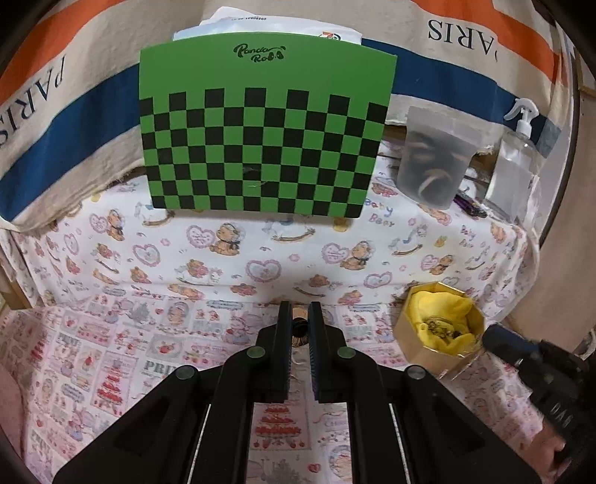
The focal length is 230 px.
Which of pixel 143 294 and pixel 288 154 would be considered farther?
pixel 143 294

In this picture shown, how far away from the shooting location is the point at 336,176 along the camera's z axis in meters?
0.16

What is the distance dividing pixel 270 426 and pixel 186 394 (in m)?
0.15

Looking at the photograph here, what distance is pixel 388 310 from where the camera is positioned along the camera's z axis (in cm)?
28.2

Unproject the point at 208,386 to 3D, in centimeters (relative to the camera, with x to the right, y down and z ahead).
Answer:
(-3.2, 5.0, 6.8)

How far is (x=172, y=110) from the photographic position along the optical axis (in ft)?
0.38

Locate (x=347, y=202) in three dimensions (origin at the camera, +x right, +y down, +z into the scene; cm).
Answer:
(3.9, -3.6, 17.0)

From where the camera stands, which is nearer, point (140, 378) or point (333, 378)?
point (333, 378)

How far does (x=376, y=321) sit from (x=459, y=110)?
305 mm

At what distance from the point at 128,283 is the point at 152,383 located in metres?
0.14

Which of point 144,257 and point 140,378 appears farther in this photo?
point 144,257

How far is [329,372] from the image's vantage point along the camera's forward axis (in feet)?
0.24

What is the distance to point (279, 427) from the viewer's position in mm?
157

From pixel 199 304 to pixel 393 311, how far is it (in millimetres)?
252

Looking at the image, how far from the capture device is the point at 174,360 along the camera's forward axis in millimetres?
189

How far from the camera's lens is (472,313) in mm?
237

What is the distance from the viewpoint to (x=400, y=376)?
67mm
